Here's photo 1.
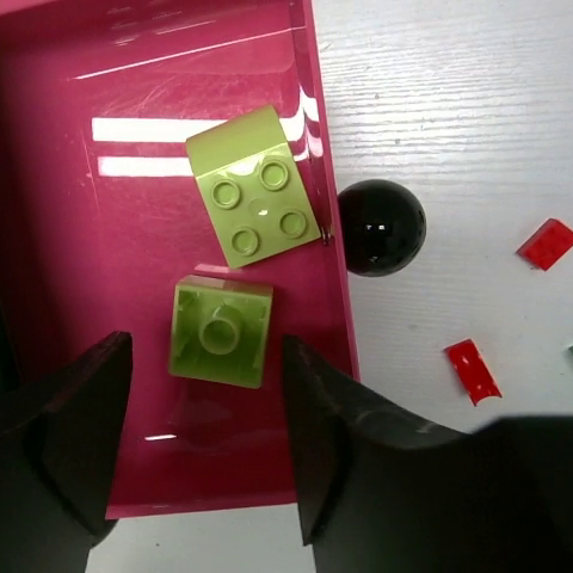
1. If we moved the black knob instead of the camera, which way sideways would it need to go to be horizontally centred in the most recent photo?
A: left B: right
A
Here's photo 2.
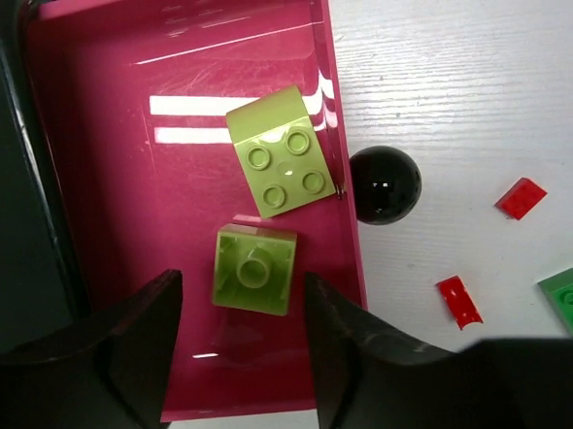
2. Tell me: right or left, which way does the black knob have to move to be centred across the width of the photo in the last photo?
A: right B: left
B
